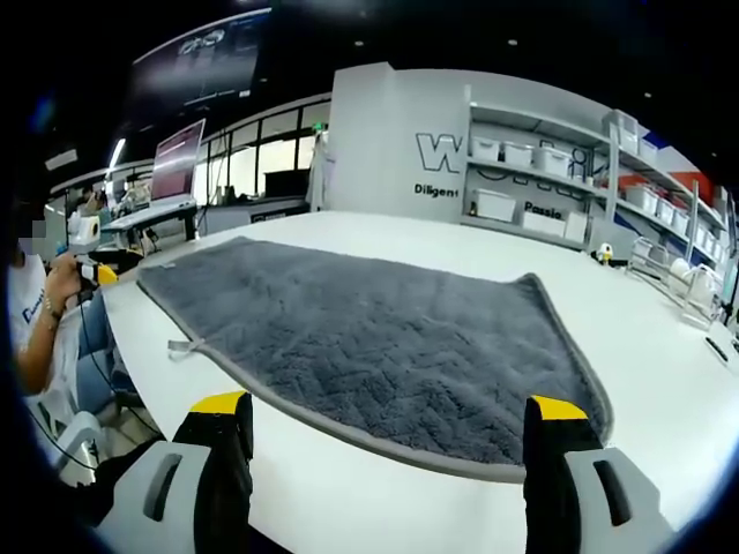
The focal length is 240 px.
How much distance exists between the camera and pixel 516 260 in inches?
22.76

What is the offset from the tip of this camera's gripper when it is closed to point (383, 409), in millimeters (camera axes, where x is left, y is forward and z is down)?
(11, 19, 24)

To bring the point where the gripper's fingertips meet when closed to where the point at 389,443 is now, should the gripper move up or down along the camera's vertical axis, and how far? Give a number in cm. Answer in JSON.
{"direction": "down", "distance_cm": 3.6}

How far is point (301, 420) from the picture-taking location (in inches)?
5.31

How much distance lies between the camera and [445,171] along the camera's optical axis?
2.49 metres

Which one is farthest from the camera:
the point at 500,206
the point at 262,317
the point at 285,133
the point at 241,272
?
the point at 285,133

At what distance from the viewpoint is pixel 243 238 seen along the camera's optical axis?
1.935 feet

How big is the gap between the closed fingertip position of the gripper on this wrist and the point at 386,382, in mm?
45

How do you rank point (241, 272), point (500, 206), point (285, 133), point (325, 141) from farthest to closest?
point (285, 133)
point (325, 141)
point (500, 206)
point (241, 272)

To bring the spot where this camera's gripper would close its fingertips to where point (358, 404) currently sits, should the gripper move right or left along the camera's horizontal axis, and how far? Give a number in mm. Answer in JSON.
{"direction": "left", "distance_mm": 28}

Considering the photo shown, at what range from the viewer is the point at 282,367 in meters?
0.17

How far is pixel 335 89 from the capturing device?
2293 millimetres

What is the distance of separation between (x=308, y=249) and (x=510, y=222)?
2.24 meters

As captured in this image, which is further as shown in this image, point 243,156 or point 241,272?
point 243,156

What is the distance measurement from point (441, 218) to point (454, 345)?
8.929 feet

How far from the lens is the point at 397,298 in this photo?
301mm

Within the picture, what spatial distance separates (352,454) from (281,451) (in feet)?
0.14

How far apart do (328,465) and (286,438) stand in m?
0.03

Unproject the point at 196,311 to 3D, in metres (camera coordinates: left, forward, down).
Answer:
(0.226, 0.233, 0.028)

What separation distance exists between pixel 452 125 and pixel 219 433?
3032 mm

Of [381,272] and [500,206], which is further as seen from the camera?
[500,206]

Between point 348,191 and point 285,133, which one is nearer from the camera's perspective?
point 348,191

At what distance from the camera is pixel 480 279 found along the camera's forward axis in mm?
376

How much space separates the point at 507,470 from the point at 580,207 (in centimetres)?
310.6

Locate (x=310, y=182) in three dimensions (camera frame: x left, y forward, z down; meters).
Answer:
(0.852, 2.570, -1.225)

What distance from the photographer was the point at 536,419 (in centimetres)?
7.3

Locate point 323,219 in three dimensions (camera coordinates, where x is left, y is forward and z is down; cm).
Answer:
(24.9, 97.9, -28.7)
